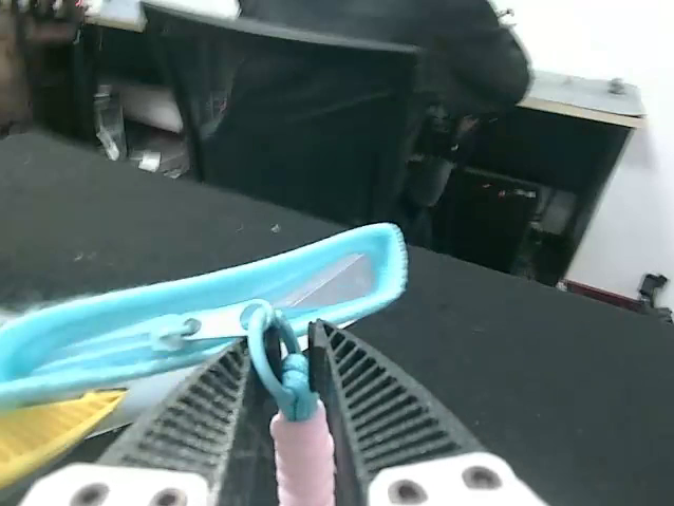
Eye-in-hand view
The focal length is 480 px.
the slider at (188, 328)-the spot at pixel (163, 233) closer to camera: The slider at (188, 328)
the spot at pixel (565, 376) depth from viewpoint: 35.1 centimetres
sensor-to-spot at pixel (641, 139) distance: 139.9 centimetres
true distance the spot at pixel (163, 233) to the slider at (188, 328): 34.8 centimetres
the spot at pixel (51, 326) depth from viewpoint: 14.5 centimetres
the spot at pixel (80, 374) distance to camera: 14.7 centimetres
